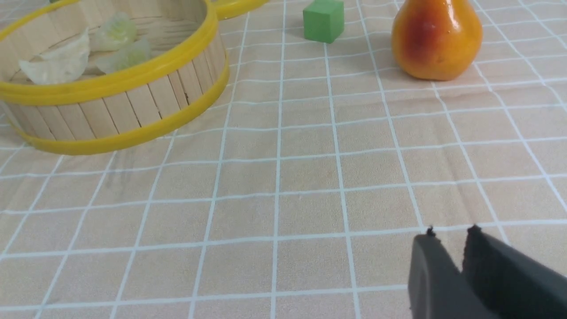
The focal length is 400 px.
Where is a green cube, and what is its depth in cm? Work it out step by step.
Position in the image: (328, 25)
Edge pixels: (303, 21), (343, 21)
Apparent size = 343 - 303 = 40 px
Actual size ≈ 4.8 cm
Distance from the camera = focal length * actual size / apparent size = 400 * 4.8 / 40 = 48.0 cm
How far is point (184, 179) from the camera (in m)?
0.327
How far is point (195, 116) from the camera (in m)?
0.386
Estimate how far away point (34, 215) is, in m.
0.316
